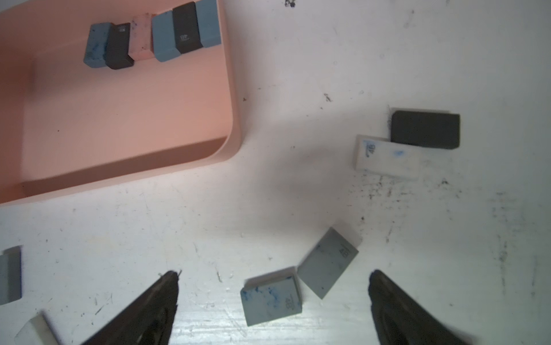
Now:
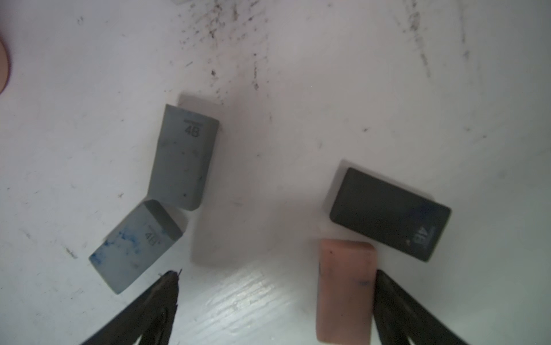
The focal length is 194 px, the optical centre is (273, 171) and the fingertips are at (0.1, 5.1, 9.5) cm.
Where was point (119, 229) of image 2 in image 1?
[268, 284]
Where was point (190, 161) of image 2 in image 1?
[335, 269]
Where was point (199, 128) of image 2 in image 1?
[348, 253]
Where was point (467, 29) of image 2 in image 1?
[537, 279]
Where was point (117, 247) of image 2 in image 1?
[263, 296]
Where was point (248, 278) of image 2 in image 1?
out of view
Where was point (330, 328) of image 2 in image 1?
out of view
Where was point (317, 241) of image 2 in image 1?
out of view
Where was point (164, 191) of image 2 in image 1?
[310, 278]
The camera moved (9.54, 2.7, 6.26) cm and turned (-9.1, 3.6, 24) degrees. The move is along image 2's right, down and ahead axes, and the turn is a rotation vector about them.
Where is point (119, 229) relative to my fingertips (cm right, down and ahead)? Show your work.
In image 1: (268, 284)
Lens distortion: small
Corrected for the turn = (268, 284) rotated by (9.1, -3.6, -24) degrees = (294, 242)
Parallax in x = 294 - 119 = 175 px
Pixels from centre = 294 - 273 = 21 px
Depth = (focal length * move right - pixels from centre * move ahead) / parallax = (194 * 9.54 - 21 * 6.26) / 175 = (1850.76 - 131.46) / 175 = 1719.3 / 175 = 9.8 cm
Right of the camera: about -7.9 cm
Down from the camera: about 2.8 cm
Offset = (right, down, depth) - fingertips = (-7.9, 2.8, 9.8) - (0.1, 5.1, 9.5) = (-8.0, -2.3, 0.3) cm
Is that point where the fingertips would close? no
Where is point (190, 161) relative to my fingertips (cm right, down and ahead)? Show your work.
In image 1: (335, 269)
Lens distortion: small
Corrected for the turn = (335, 269) rotated by (9.1, -3.6, -24) degrees = (345, 204)
Parallax in x = 345 - 190 = 155 px
Pixels from centre = 345 - 273 = 72 px
Depth = (focal length * move right - pixels from centre * move ahead) / parallax = (194 * 9.54 - 72 * 6.26) / 155 = (1850.76 - 450.72) / 155 = 1400.04 / 155 = 9.0 cm
Right of the camera = (x - centre x) * depth / focal length = (190 - 273) * 9.0 / 194 = -3.9 cm
Down from the camera = (y - centre y) * depth / focal length = (161 - 171) * 9.0 / 194 = -0.5 cm
Offset = (right, down, depth) - fingertips = (-3.9, -0.5, 9.0) - (0.1, 5.1, 9.5) = (-4.0, -5.6, -0.5) cm
Is that point where the fingertips would close? no
